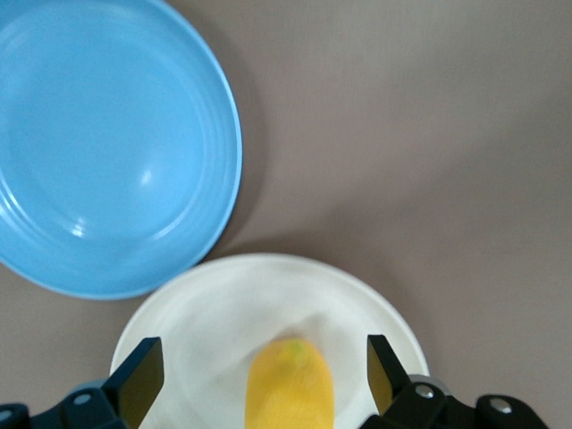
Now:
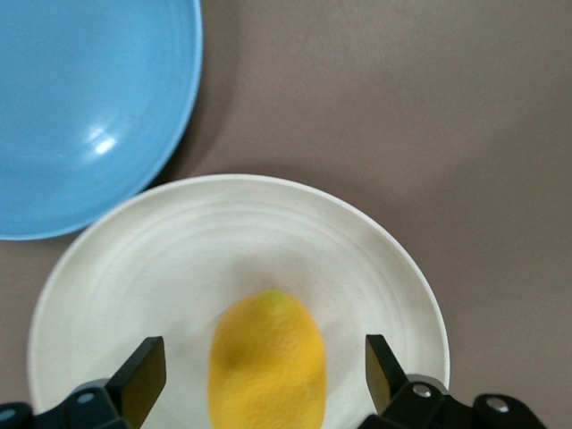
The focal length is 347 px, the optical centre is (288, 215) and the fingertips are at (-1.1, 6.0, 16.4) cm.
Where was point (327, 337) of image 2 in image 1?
[335, 372]
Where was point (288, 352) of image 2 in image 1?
[305, 390]
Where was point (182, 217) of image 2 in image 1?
[224, 285]
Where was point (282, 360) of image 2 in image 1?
[301, 396]
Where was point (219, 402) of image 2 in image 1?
[254, 426]
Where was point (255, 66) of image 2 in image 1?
[280, 164]
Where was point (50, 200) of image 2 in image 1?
[124, 266]
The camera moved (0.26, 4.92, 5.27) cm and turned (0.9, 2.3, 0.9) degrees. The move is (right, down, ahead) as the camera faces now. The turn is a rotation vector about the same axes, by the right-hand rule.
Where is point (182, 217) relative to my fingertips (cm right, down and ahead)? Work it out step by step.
Same point in image 1: (224, 285)
Lens distortion: small
With the camera's turn undone = (224, 285) rotated by (-0.9, -2.3, -0.9) degrees = (210, 292)
Parallax in y = 292 − 217 = 75 px
Pixels from centre = 292 − 215 = 77 px
Depth = (focal length × move down − pixels from centre × move ahead) / parallax = (347 × 4.92 − 77 × 5.27) / 75 = (1707.24 − 405.79) / 75 = 1301.45 / 75 = 17.4 cm
Right of the camera = (x − centre x) × depth / focal length = (182 − 288) × 17.4 / 347 = -5.3 cm
Down from the camera = (y − centre y) × depth / focal length = (217 − 215) × 17.4 / 347 = 0.1 cm
From the fingertips = (right, down, depth) − fingertips = (-5.3, 0.1, 17.4) − (-1.1, 6.0, 16.4) = (-4.2, -5.9, 1.0) cm
Would the fingertips close on that exact spot? no
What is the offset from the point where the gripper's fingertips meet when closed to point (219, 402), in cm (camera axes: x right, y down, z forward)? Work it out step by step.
Same point in image 1: (254, 426)
Lens distortion: small
With the camera's turn undone = (254, 426) rotated by (-0.9, -2.3, -0.9) degrees = (243, 435)
Parallax in y = 435 − 402 = 33 px
Pixels from centre = 435 − 215 = 220 px
Depth = (focal length × move down − pixels from centre × move ahead) / parallax = (347 × 4.92 − 220 × 5.27) / 33 = (1707.24 − 1159.4) / 33 = 547.84 / 33 = 16.6 cm
Right of the camera = (x − centre x) × depth / focal length = (219 − 288) × 16.6 / 347 = -3.3 cm
Down from the camera = (y − centre y) × depth / focal length = (402 − 215) × 16.6 / 347 = 8.9 cm
From the fingertips = (right, down, depth) − fingertips = (-3.3, 8.9, 16.6) − (-1.1, 6.0, 16.4) = (-2.2, 2.9, 0.2) cm
Would the fingertips close on that exact spot? no
